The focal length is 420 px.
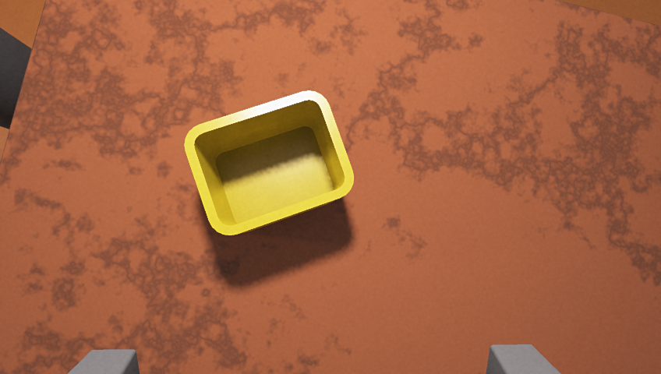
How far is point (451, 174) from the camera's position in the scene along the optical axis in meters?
0.392

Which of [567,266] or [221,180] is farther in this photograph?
[567,266]

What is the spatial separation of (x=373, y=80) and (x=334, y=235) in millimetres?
147

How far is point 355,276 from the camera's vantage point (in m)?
0.376

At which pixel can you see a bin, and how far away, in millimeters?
(269, 163), 374 millimeters

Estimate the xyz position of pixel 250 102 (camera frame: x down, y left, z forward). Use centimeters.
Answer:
(-7.6, 7.2, 38.0)

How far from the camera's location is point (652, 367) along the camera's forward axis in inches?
15.53

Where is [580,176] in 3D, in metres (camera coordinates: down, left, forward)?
(-0.010, -0.238, 0.404)

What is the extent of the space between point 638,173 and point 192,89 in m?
0.427

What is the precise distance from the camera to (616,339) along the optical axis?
1.291 ft

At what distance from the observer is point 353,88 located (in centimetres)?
39.0

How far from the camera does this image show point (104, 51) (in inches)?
14.65

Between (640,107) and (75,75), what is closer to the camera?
(75,75)

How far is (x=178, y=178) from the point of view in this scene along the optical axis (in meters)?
0.369

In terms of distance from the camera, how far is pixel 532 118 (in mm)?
404

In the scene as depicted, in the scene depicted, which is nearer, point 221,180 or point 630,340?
point 221,180

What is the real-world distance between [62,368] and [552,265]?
0.435m

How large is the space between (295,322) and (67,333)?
188 mm
